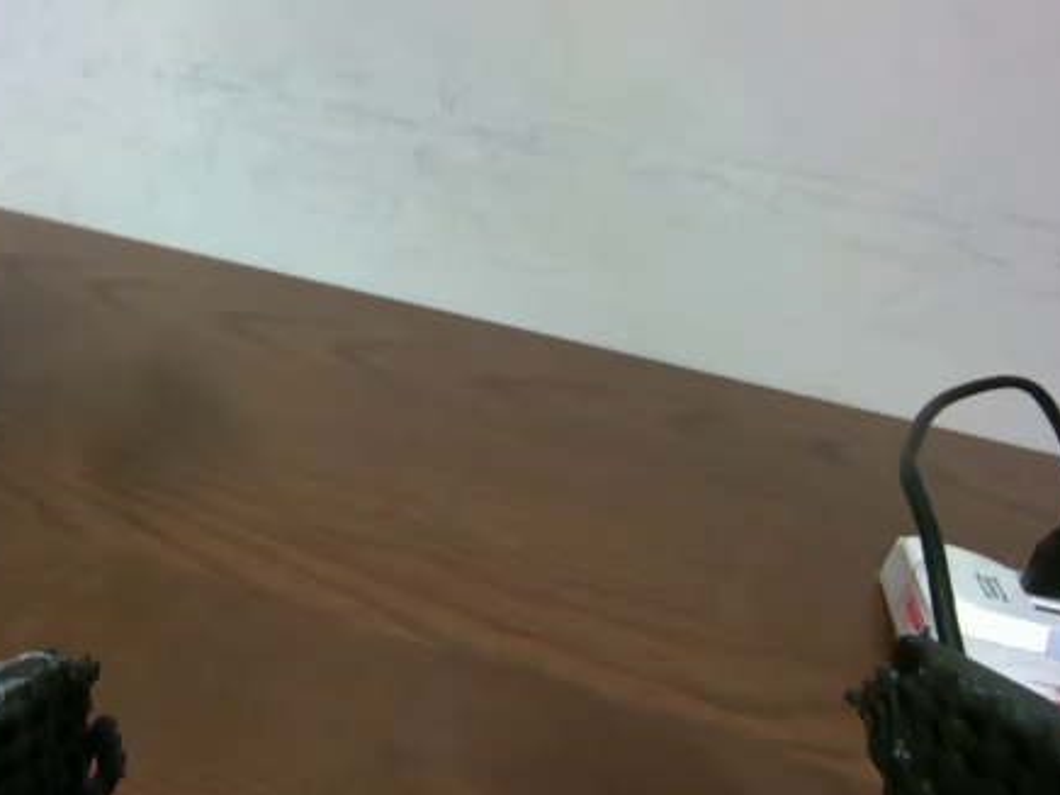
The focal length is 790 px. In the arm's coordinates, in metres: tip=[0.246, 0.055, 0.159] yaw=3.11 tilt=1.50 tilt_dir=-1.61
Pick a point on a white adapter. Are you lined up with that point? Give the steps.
White adapter: pixel (1036, 635)
Spot straight below the gripper: below the image
Offset right in the image ~ 0.237 m
Offset up in the image ~ 0.169 m
Image right, in the arm's axes = (cos(yaw), sin(yaw)) = (cos(3.11), sin(3.11)) = (-1.000, 0.032)
Image up, in the arm's axes = (-sin(yaw), cos(yaw)) = (-0.032, -1.000)
Move = offset right * image right + offset up * image up = 0.237 * (-1.000, 0.032) + 0.169 * (-0.032, -1.000) = (-0.242, -0.161) m
Target = tip + move = (0.246, 0.055) + (-0.242, -0.161) = (0.004, -0.106) m
Length of the move = sqrt((-0.242)**2 + (-0.161)**2) = 0.291 m
Lined up (within 0.02 m)? 0.291 >= 0.02, so no
